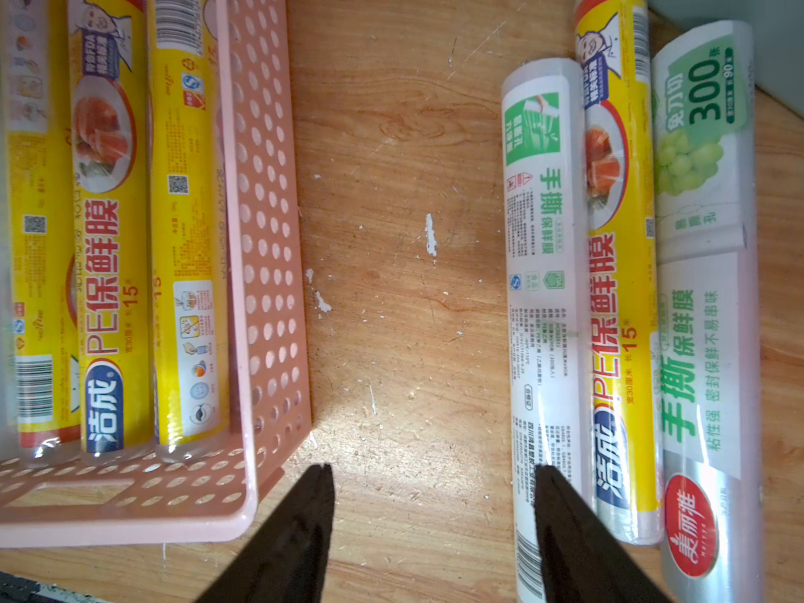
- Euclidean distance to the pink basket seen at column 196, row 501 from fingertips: 16 cm.
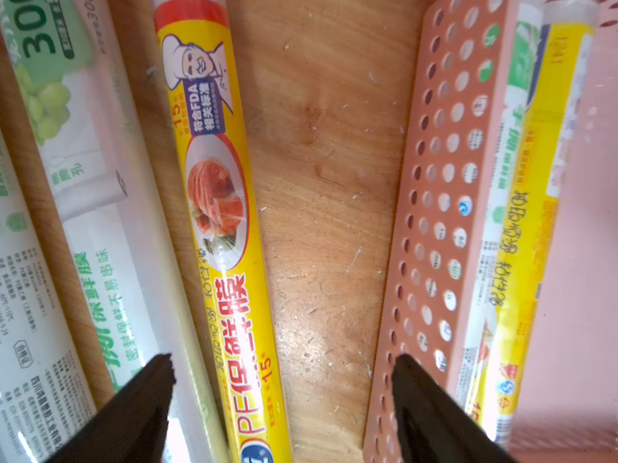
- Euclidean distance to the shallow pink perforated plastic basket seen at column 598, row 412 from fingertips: 33 cm.
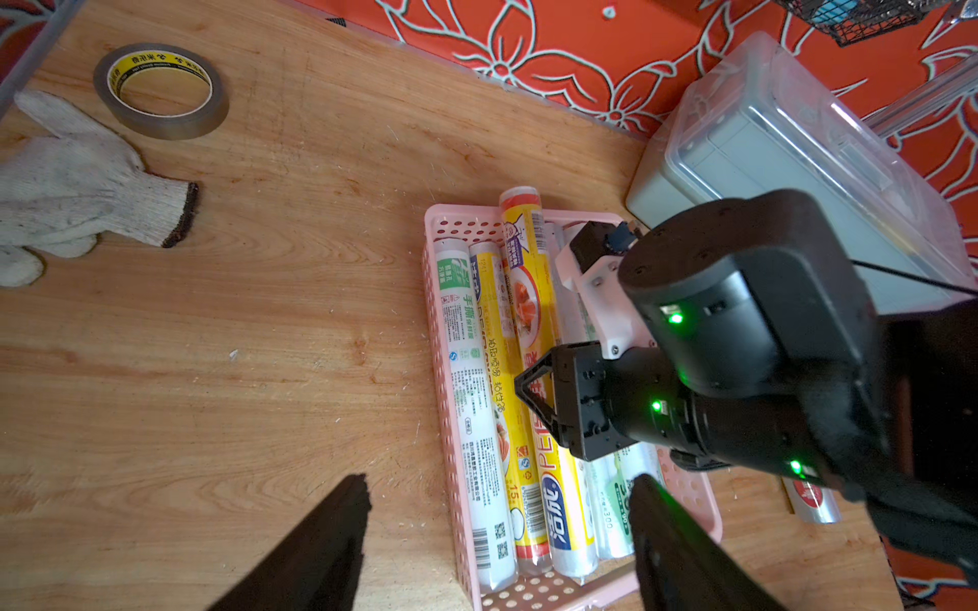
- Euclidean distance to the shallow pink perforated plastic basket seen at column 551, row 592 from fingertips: 26 cm.
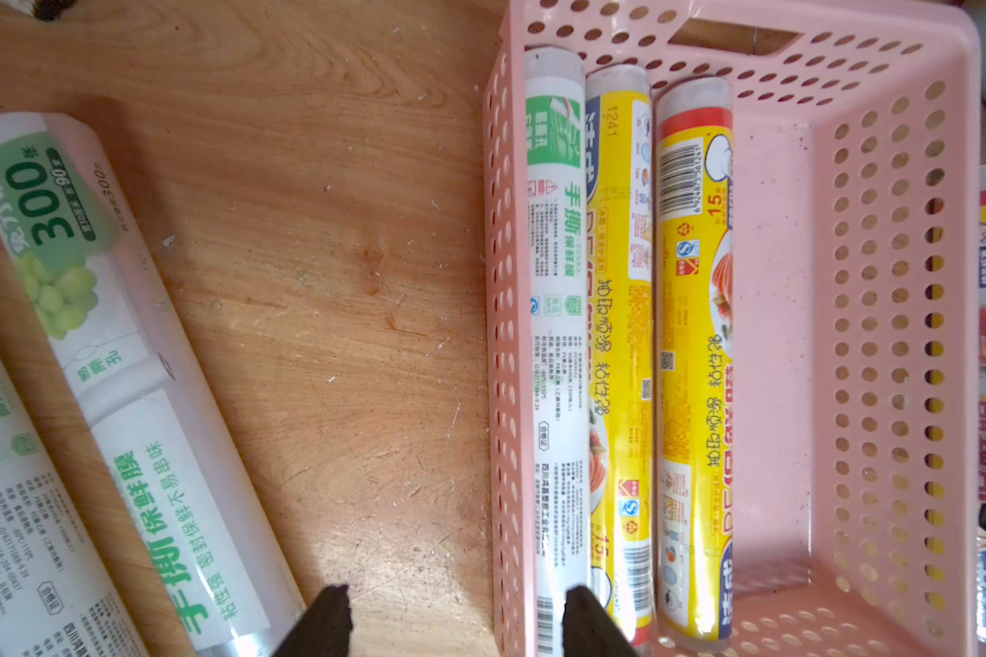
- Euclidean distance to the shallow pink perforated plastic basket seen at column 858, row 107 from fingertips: 37 cm.
